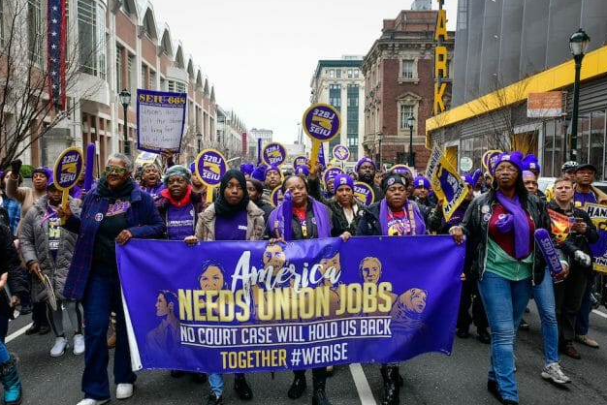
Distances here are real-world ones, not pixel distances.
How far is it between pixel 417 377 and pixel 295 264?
1750 millimetres

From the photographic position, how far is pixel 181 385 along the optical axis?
4.87 metres

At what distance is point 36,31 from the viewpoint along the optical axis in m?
15.7

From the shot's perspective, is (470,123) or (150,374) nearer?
(150,374)

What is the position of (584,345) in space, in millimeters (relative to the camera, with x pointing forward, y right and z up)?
(6124, 3208, -1639)

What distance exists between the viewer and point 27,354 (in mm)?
5729

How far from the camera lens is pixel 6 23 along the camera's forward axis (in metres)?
14.8

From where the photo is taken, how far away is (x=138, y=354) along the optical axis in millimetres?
4326

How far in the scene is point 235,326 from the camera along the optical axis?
432 cm

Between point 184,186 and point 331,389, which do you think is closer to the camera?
point 331,389

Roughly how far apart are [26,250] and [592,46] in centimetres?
2216

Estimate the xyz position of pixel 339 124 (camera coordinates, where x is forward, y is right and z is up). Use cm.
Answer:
(705, 48, 104)

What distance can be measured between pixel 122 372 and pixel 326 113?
393 centimetres

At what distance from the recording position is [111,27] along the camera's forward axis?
3644cm

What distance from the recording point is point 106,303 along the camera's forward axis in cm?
441

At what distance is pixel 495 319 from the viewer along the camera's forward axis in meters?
4.23

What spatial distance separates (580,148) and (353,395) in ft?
66.5

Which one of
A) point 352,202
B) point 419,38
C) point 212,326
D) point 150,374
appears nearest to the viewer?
point 212,326

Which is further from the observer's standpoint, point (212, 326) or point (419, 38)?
point (419, 38)

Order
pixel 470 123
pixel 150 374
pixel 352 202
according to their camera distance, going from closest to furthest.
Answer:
pixel 150 374
pixel 352 202
pixel 470 123

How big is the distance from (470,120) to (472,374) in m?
30.9

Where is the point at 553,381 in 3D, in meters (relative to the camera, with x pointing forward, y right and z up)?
(4.88, 2.28, -1.64)

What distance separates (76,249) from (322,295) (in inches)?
82.7
